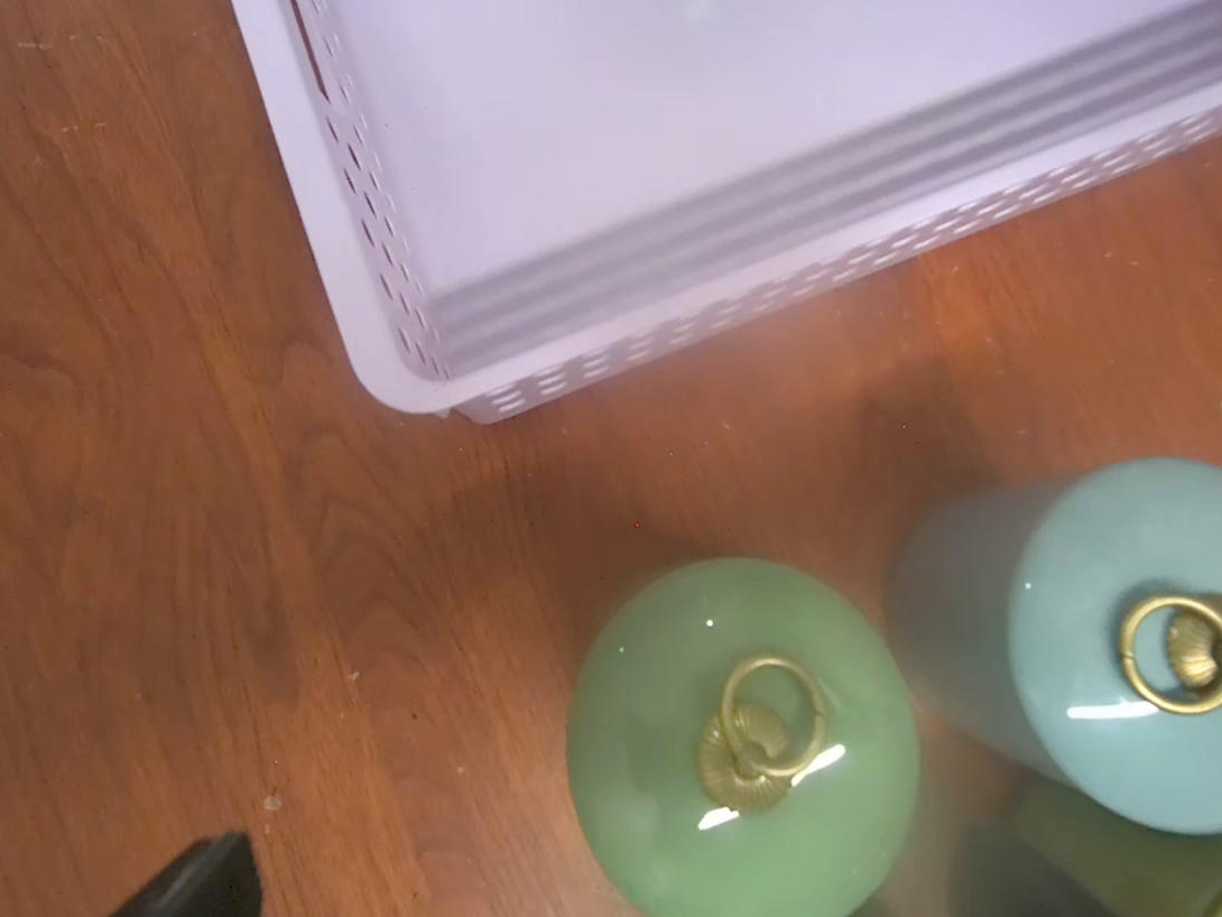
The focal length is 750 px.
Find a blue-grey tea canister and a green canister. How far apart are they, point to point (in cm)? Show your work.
Blue-grey tea canister: at (1123, 609), depth ≈ 16.7 cm
Green canister: at (742, 734), depth ≈ 15.8 cm
Offset in the image plane ≈ 8.9 cm
Depth offset = 16.7 - 15.8 = 0.9 cm
Distance = √(offset in the image plane² + depth offset²) = √(8.9² + 0.9²) = 8.9 cm
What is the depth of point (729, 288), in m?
0.18
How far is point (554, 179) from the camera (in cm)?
27.5
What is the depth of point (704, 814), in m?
0.16
